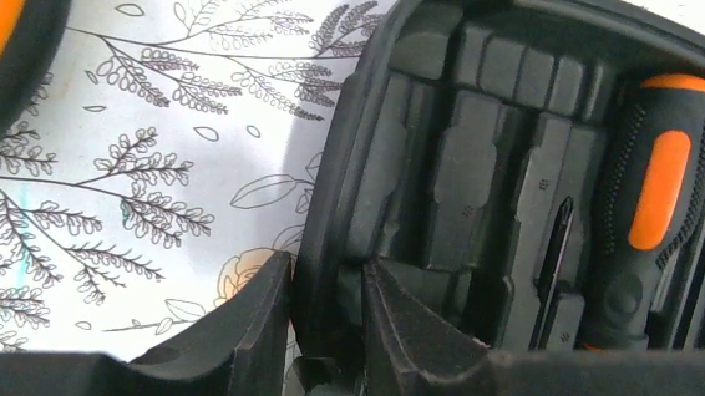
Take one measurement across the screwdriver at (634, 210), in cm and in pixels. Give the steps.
True size ≈ 3.4 cm
Endpoints: (595, 200), (694, 227)
Size in the image = √((694 - 595)² + (227 - 200)²) = 103 px
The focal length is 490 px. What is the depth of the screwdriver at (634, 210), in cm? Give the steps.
Depth = focal length × true size / size in the image = 490 × 3.4 / 103 = 16.2 cm
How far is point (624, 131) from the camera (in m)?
0.16
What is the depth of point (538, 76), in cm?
14.9
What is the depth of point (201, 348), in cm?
8.0
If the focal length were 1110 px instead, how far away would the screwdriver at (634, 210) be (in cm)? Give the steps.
Depth = focal length × true size / size in the image = 1110 × 3.4 / 103 = 36.6 cm
